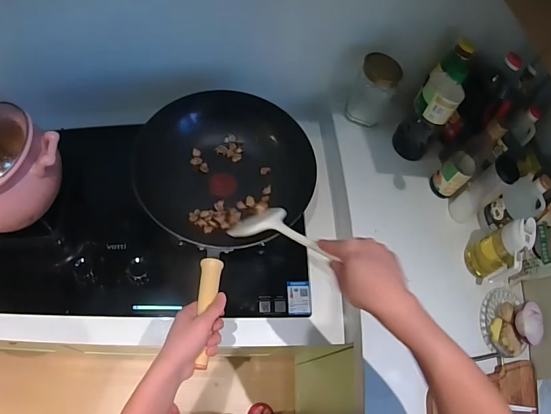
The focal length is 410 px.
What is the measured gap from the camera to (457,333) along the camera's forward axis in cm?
74.1

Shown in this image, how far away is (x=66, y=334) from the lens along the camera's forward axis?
0.690 meters

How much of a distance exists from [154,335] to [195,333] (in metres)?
0.256

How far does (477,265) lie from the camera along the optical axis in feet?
2.617

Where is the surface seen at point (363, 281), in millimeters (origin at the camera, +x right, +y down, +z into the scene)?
(100, 79, 448)

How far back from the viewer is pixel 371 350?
687 mm

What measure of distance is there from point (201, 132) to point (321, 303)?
412 mm

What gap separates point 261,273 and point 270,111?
331 mm

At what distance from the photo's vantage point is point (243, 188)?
30.70 inches

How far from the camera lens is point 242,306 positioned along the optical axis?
0.759 meters

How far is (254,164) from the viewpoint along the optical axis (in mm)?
802

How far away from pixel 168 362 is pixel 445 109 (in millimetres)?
650

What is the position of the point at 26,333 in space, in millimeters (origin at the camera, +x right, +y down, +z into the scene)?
(-493, 243, 672)

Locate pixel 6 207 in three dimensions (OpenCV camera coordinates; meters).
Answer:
(-0.458, -0.015, 0.595)

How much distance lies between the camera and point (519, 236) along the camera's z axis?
0.644 m

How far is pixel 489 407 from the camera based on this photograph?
36.7 cm

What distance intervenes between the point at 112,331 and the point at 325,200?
20.66 inches

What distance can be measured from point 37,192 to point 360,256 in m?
0.544
